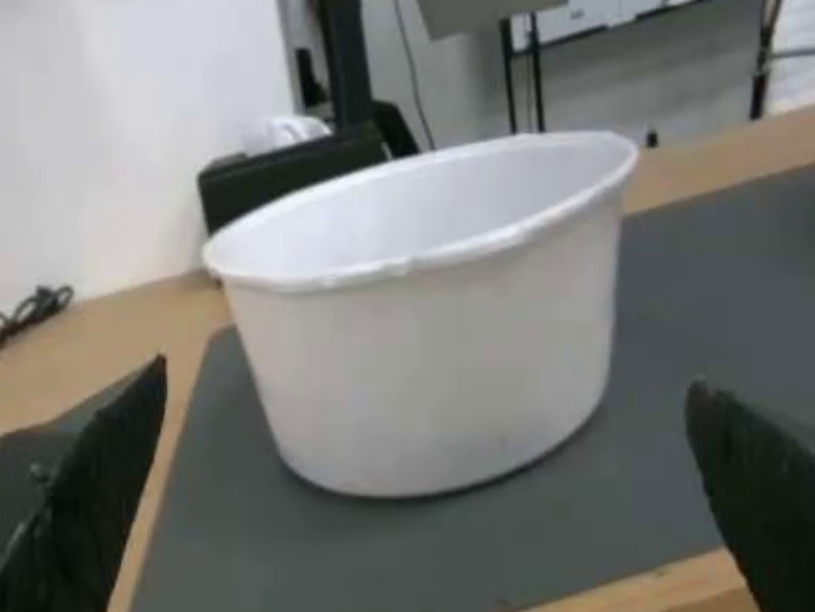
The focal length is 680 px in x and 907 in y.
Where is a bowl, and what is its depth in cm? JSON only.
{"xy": [435, 317], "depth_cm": 27.8}
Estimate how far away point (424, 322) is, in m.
0.279
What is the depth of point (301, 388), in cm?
31.4
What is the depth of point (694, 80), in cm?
305.3
